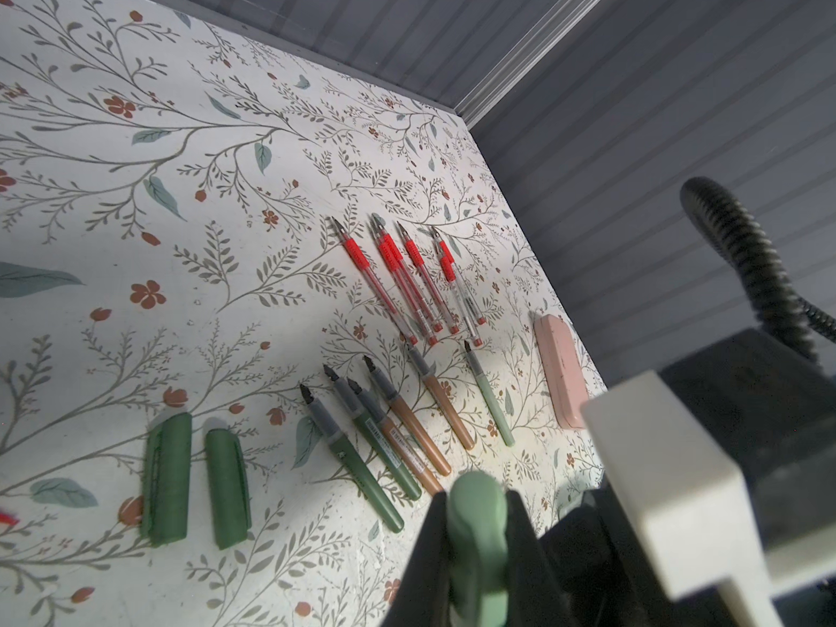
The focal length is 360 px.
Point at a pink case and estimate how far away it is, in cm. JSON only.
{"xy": [567, 387], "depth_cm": 51.8}
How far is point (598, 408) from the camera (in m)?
0.084
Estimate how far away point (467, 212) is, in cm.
57.2
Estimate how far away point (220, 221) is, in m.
0.264
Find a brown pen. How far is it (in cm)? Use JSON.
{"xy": [396, 402], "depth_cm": 30.6}
